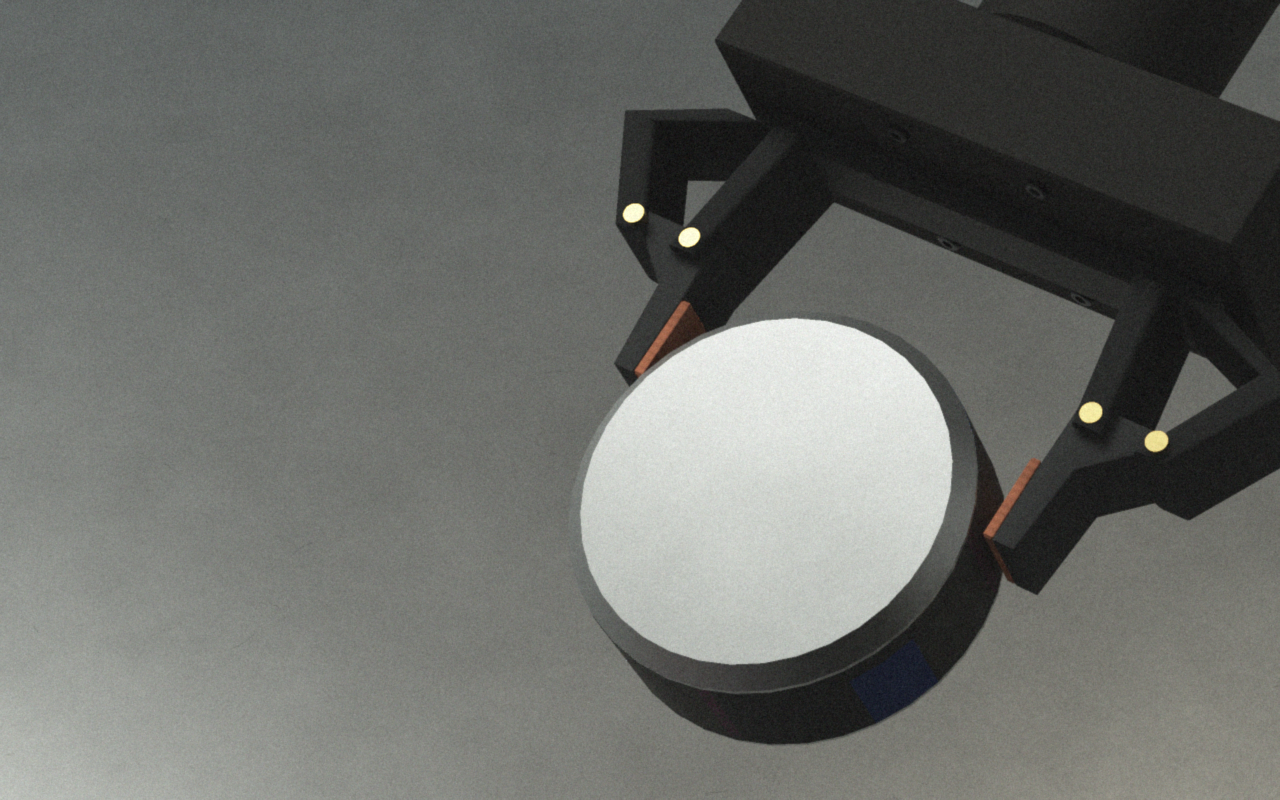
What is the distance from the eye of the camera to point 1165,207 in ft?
2.25

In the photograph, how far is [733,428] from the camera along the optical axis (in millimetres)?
706

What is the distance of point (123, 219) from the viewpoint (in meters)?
1.22

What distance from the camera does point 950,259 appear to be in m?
1.23

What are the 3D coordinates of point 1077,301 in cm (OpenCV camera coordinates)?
(9.3, -2.1, 74.3)

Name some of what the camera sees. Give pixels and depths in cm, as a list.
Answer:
- can (788,528): 69.1 cm

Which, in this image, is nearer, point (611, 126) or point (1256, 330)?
point (1256, 330)

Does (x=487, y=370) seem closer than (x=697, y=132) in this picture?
No

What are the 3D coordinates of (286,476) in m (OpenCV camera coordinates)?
(-0.114, 0.025, 1.131)

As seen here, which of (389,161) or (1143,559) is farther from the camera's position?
(389,161)

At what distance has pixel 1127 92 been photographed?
70.1cm

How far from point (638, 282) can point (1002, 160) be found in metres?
0.51

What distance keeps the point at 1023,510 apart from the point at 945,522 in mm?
16

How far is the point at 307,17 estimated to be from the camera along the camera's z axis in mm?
1301

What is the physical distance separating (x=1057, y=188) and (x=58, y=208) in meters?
0.59

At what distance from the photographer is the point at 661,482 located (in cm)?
70.5

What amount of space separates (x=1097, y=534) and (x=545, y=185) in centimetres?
24.2

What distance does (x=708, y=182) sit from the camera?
1.25 meters
